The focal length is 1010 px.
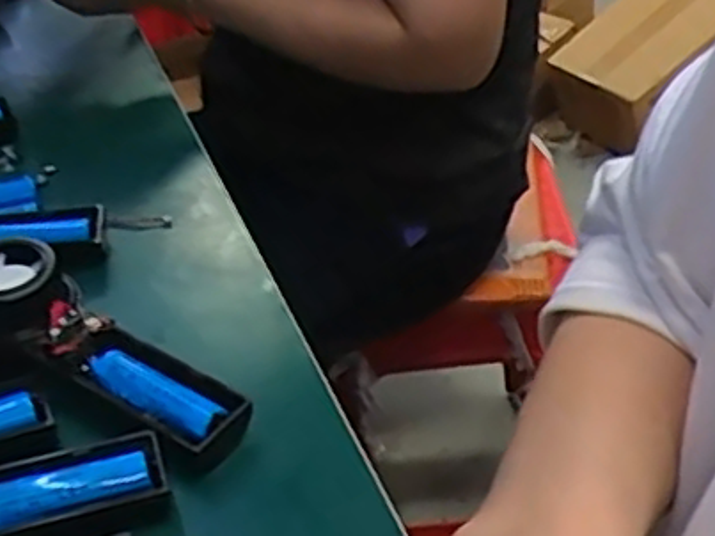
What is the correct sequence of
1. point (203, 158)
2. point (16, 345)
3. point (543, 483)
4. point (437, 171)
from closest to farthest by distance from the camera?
point (543, 483) → point (16, 345) → point (203, 158) → point (437, 171)

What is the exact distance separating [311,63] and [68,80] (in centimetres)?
18.0

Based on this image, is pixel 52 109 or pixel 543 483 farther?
pixel 52 109

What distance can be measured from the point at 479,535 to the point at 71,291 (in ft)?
0.908

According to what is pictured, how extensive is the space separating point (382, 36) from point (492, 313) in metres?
0.341

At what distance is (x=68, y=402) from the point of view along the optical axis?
0.456 meters

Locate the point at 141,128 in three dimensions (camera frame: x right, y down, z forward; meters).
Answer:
(-0.143, -0.092, 0.672)

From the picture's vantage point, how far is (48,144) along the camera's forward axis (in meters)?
0.670

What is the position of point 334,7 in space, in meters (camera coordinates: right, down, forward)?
(-0.015, -0.175, 0.679)

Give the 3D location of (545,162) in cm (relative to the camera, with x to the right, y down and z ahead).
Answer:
(21.0, -11.8, 112.5)

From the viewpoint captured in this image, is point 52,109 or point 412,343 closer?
point 52,109

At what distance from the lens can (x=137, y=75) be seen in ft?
2.393

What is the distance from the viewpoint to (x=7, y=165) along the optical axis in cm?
65.9

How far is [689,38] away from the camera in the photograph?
1921 millimetres

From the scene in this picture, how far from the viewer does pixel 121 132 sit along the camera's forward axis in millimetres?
661

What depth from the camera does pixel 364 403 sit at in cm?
97.6

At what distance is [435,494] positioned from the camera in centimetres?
135.3

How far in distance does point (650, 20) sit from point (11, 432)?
5.681 feet

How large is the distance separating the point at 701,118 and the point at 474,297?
57.2 centimetres

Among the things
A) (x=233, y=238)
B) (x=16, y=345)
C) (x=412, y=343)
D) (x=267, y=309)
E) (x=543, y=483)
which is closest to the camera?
(x=543, y=483)

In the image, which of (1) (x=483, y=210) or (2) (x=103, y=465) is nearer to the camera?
(2) (x=103, y=465)

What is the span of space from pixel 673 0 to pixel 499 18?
142.5 cm

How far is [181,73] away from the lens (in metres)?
1.664
